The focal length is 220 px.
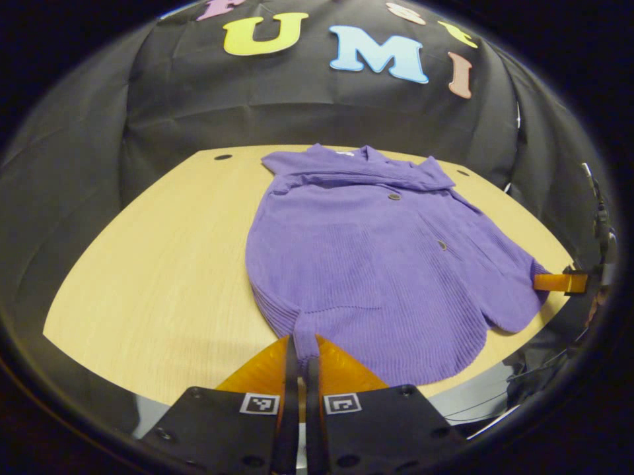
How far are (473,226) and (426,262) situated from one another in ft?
0.610

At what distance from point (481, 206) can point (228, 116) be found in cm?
90.2

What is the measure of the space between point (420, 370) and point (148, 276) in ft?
0.996

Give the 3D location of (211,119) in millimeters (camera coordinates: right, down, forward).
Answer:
(-402, -534, 627)

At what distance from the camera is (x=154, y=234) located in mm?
253

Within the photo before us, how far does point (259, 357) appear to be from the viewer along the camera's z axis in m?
0.105

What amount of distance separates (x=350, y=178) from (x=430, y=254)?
22.2 cm

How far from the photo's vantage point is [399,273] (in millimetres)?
218

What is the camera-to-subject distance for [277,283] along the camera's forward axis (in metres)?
0.198

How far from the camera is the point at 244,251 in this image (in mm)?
240

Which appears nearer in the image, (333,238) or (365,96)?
(333,238)

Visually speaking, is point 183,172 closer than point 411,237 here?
No

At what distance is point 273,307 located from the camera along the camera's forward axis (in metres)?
0.167

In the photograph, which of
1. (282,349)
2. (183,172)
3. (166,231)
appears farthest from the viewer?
(183,172)

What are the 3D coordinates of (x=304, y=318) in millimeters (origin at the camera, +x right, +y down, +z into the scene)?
(-9, 76, 162)

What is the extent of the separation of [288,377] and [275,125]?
817mm

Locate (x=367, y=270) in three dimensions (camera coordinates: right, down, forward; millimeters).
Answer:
(55, 40, 220)

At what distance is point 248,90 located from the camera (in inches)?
22.21

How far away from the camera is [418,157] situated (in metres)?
0.752

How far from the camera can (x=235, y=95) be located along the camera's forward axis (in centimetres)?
57.3

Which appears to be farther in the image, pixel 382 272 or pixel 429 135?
pixel 429 135

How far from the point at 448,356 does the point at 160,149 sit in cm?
113.7

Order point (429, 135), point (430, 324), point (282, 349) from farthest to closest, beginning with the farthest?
point (429, 135) > point (430, 324) > point (282, 349)
